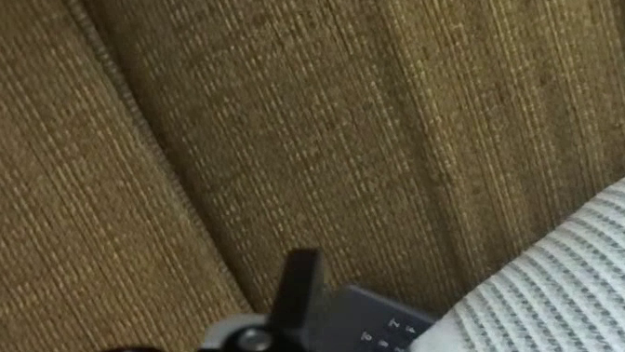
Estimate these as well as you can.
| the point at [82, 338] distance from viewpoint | 13.8 inches |
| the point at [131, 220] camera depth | 13.7 inches |
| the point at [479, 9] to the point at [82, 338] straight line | 9.9 inches |
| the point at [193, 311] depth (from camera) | 14.2 inches |
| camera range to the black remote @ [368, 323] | 13.8 inches |
